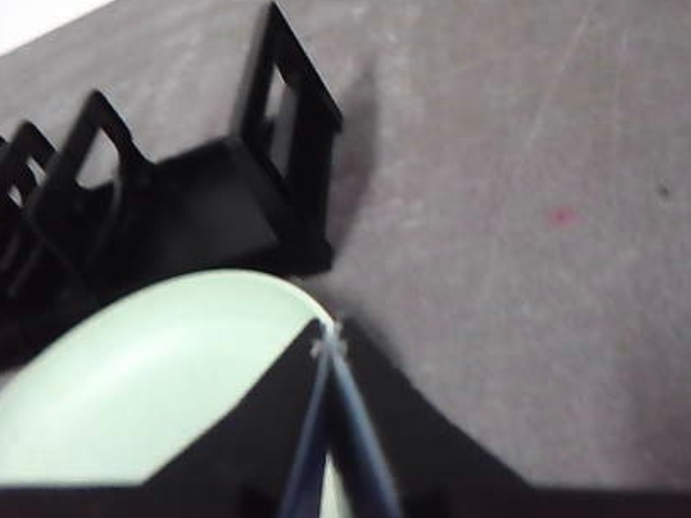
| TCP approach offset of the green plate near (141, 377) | 166 millimeters |
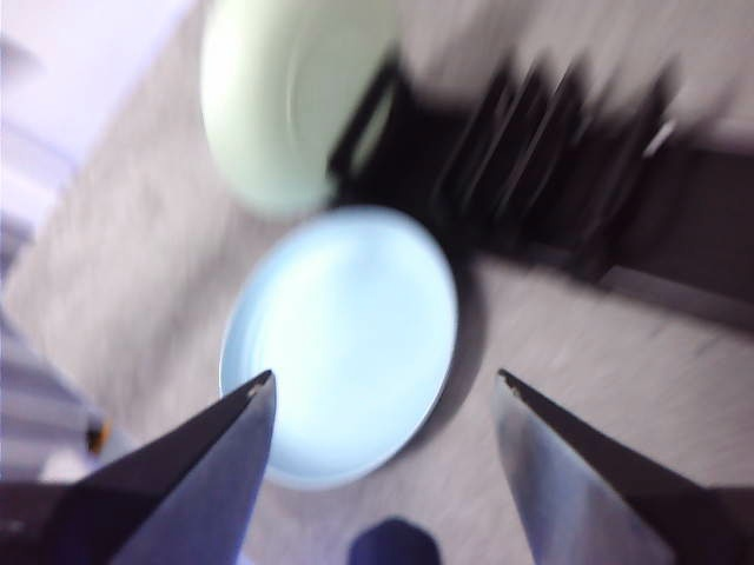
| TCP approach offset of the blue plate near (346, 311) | 260 millimeters |
